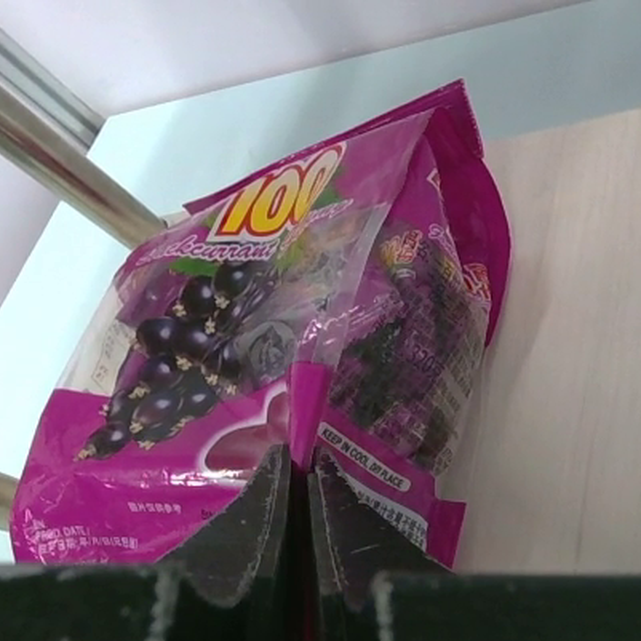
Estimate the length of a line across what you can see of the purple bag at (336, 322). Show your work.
Real span ≈ 13.4 cm
Endpoints: (91, 321), (493, 324)
Span in the image = √((493 − 91)² + (324 − 321)²) = 402 px
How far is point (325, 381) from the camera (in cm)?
14.0
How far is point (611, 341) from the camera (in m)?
0.182
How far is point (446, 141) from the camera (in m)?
0.188
